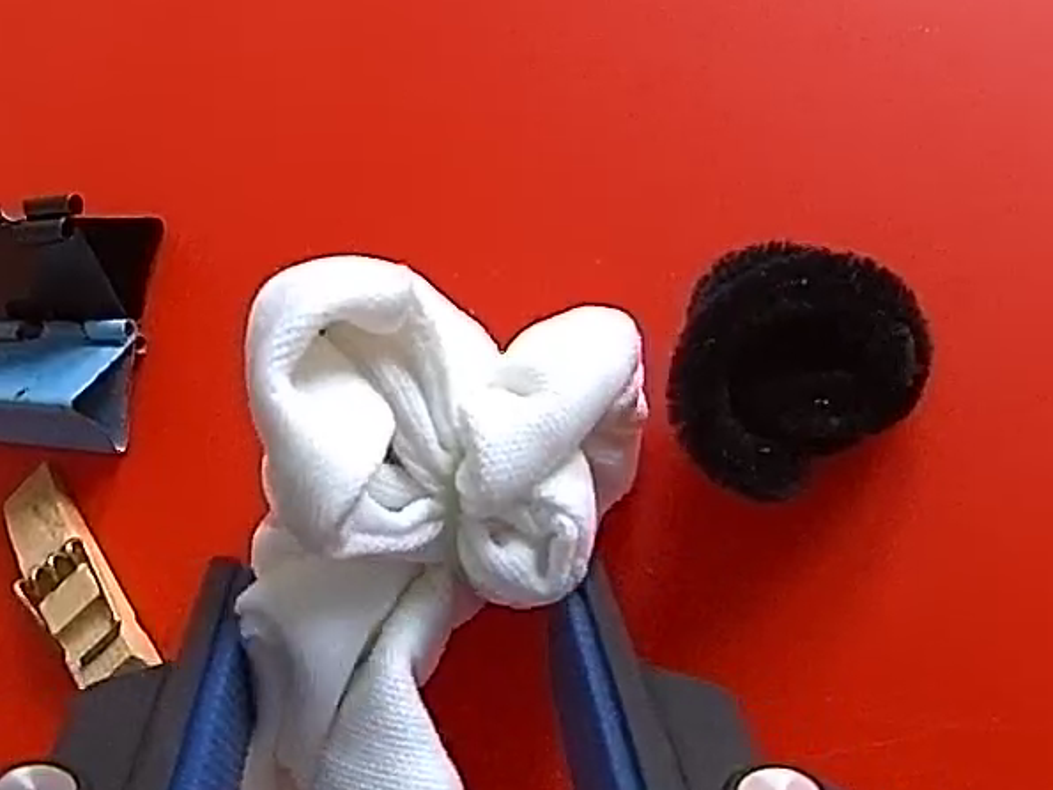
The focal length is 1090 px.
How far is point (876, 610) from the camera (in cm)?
11.6
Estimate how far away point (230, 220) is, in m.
0.175
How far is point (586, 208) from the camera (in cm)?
15.0
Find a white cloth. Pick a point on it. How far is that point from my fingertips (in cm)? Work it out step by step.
Where the fingertips would meet: pixel (404, 623), depth ≈ 12.9 cm
White cloth: pixel (430, 473), depth ≈ 10.1 cm
Ahead = object depth - fingertip depth = 10.1 - 12.9 = -2.8 cm
Right of the fingertips ≈ 0.2 cm
Down from the fingertips ≈ -2.2 cm
Straight-line distance = √(ahead² + right² + down²) = √((-2.8)² + 0.2² + (-2.2)²) = 3.6 cm
